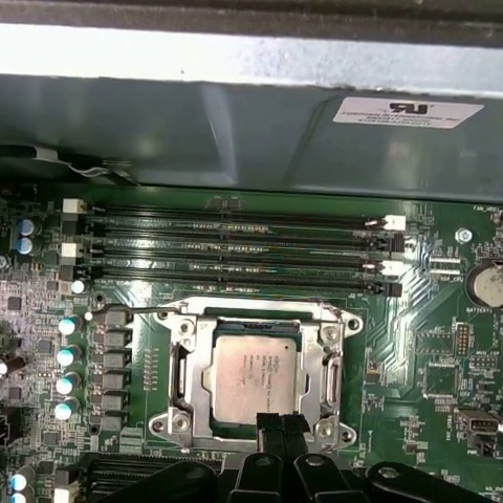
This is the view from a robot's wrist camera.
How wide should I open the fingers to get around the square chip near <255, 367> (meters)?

0.038

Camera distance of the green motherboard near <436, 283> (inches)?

8.1

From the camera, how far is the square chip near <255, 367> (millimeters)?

197

